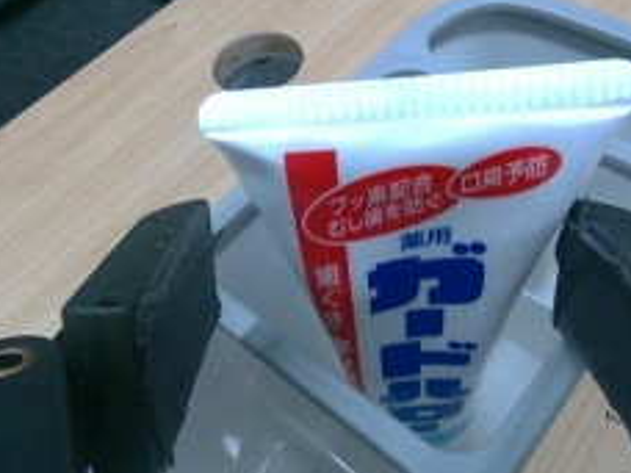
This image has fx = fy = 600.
The pale grey holder @ [532, 405] is how far from the camera? [centimeters] Just the number. 9.7
Give the depth of the surface at [513, 208] relative to the camera. [centimeters] Just the number. 8.6
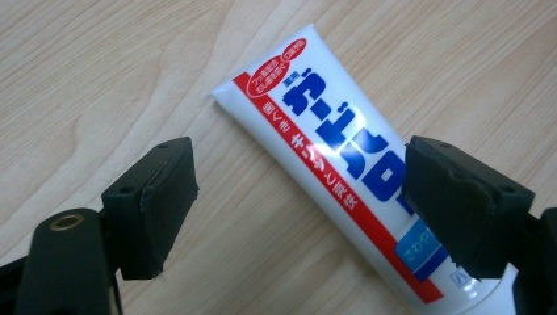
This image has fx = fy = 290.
The tube @ [342, 164] is how far from the camera? [centimeters] Just the number. 10.9
Give the depth of the surface at [217, 34] relative to the camera. [centimeters] Just the number. 15.0
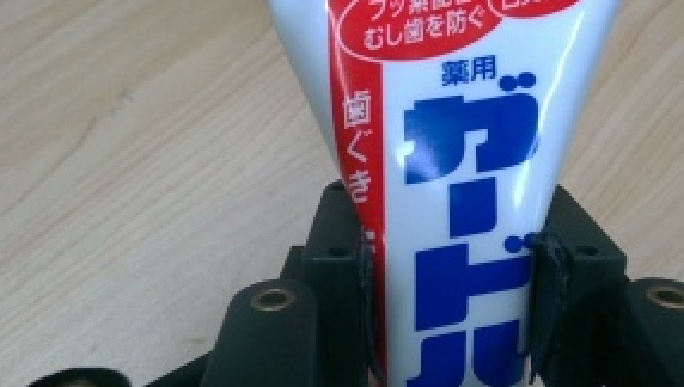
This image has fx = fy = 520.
The surface at [338, 223] is how far from the camera? [centimeters] Just the number. 9.0
Give the depth of the white toothpaste tube @ [457, 154] relative to the camera. [centimeters] Just the number. 8.0
